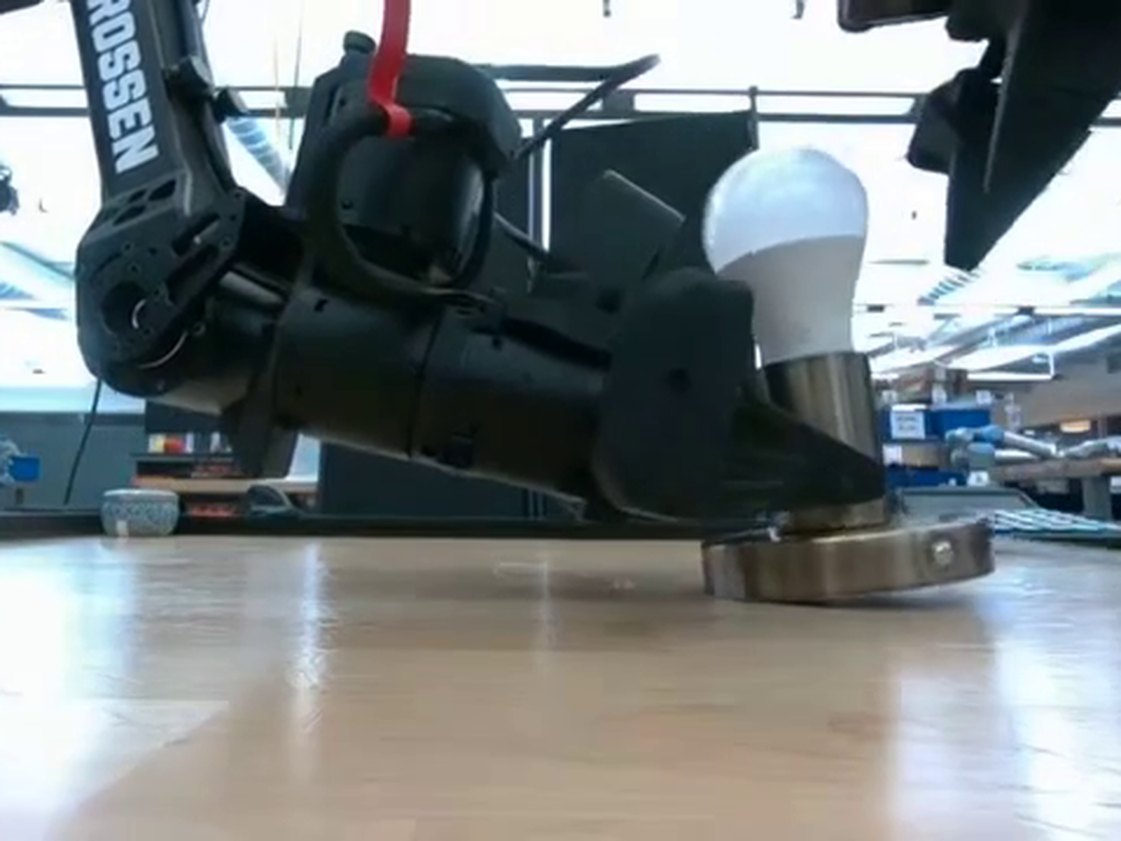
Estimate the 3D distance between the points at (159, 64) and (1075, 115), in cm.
31.4
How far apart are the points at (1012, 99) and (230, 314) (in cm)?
26.4
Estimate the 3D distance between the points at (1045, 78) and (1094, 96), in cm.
1.5
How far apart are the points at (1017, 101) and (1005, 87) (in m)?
0.01
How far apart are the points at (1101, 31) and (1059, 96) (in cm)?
2.3
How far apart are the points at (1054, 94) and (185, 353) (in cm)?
29.0
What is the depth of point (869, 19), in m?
0.31
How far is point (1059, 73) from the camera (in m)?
0.23
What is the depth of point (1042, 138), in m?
0.23
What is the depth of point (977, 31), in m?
0.30
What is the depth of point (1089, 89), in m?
0.23
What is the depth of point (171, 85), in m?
0.29
